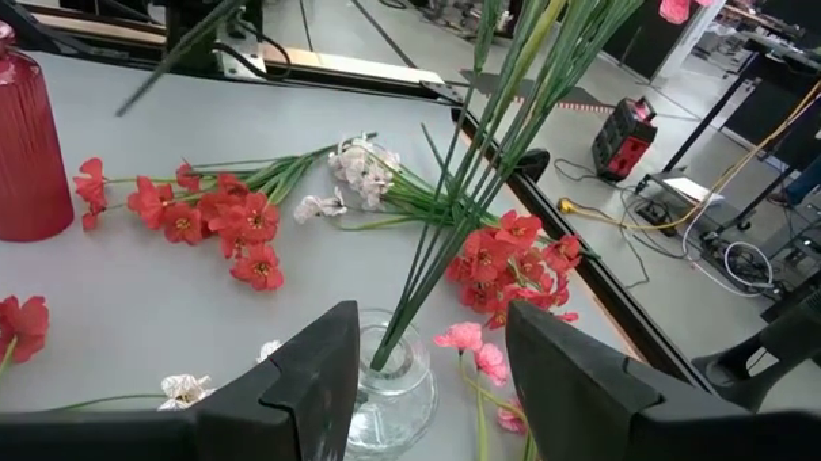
Query: If a hook dragged the stem at x=8, y=353 horizontally until it lined up with the picture's centre, would it move right or left?
Result: right
Query: To tap the red vase at x=4, y=137 on the edge farthest from the gripper, which edge should the gripper aim for, left or right as seen by the camera?
Result: left
Query: A stop to keep the stem at x=8, y=353 from being dragged toward the gripper should go on which side of the stem at x=8, y=353, right or left, in the camera's view?
Result: right
Query: Suppose you tipped the photo onto its side so its top edge faced right. Which of the stem at x=8, y=353 or the red vase at x=4, y=137 would sit nearer the left edge?
Result: the stem
Query: In a NumPy image array indexed as img[row, col] with row 0 at the top, is the row index of the stem at x=8, y=353 larger than that of the red vase at x=4, y=137?
Result: yes
